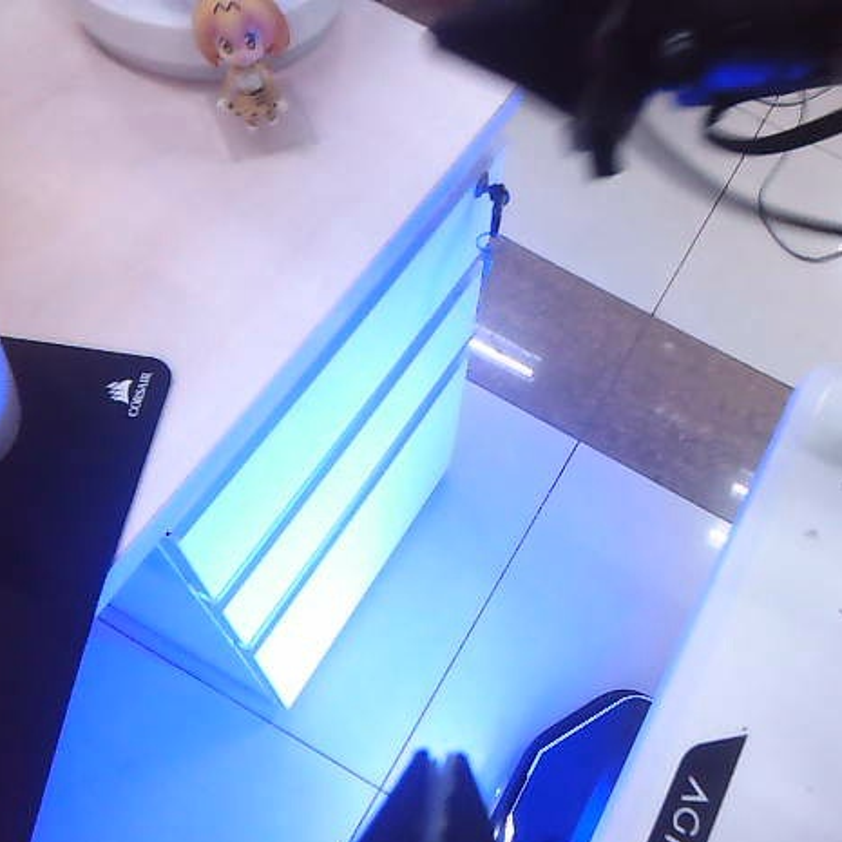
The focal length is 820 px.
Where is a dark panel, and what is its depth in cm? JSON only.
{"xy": [696, 797], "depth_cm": 42.2}
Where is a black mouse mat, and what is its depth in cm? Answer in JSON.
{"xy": [35, 544], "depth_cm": 43.2}
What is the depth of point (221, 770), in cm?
105.8
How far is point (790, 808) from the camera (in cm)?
42.5
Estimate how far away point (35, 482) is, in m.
0.446
